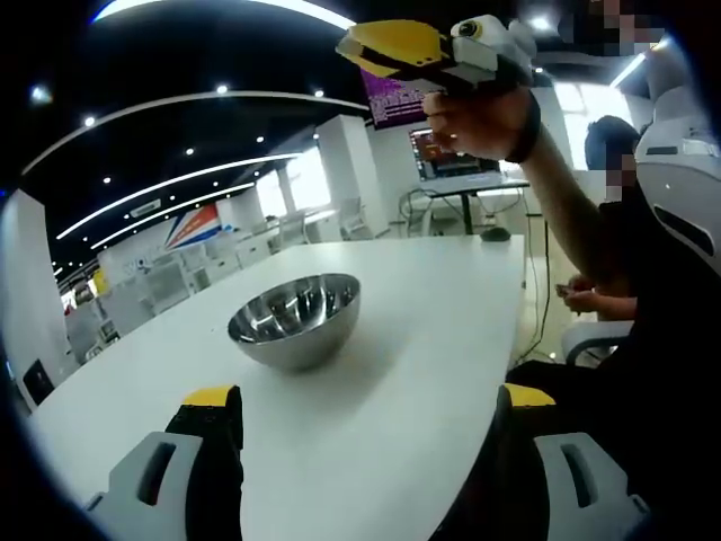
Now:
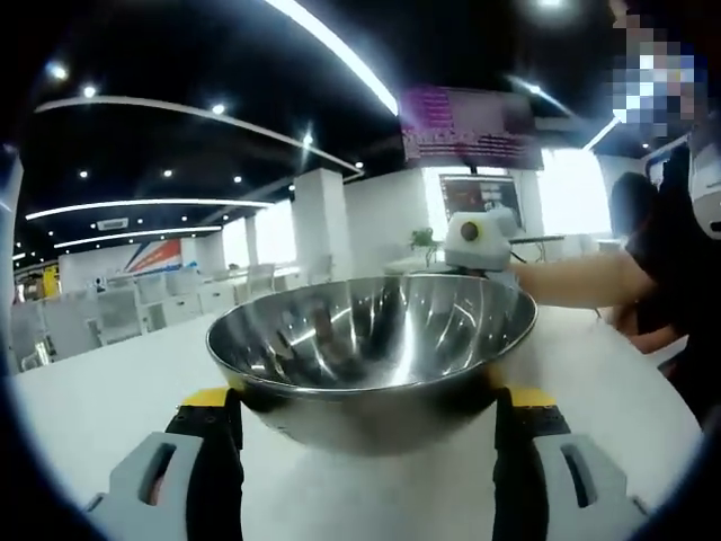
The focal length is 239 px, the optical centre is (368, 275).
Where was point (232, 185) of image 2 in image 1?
[255, 145]
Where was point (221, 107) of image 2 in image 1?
[225, 85]
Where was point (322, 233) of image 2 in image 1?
[350, 176]
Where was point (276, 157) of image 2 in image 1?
[292, 113]
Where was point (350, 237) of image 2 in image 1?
[379, 175]
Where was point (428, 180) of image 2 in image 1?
hidden
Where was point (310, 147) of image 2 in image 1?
[323, 98]
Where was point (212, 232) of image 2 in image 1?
[246, 189]
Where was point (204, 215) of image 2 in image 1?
[235, 176]
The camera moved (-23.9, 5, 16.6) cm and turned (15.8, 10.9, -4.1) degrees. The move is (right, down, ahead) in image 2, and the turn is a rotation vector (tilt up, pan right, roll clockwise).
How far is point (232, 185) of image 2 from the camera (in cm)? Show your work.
Same point in image 1: (255, 145)
Lens distortion: too large to triangulate
Depth ~ 409.6 cm
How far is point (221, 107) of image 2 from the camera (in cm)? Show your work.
Same point in image 1: (225, 85)
Lens distortion: too large to triangulate
Depth ~ 177.6 cm
